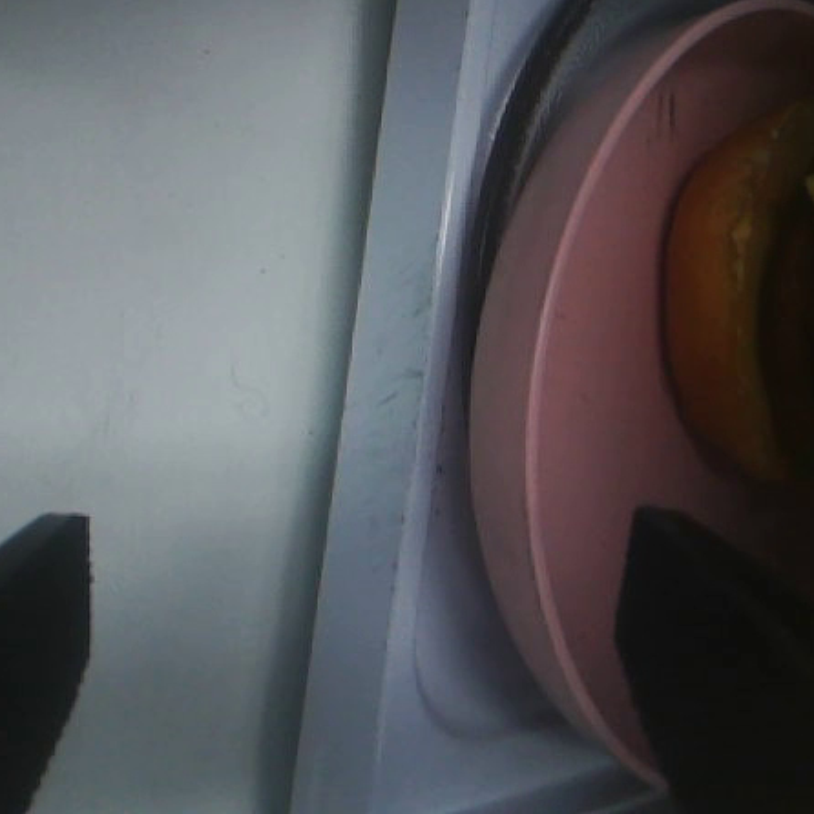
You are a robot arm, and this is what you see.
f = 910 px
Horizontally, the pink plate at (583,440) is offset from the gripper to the right.
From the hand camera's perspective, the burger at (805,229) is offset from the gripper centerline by fourteen millimetres up.
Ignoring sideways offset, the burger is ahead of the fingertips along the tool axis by one hundred thirty-one millimetres.
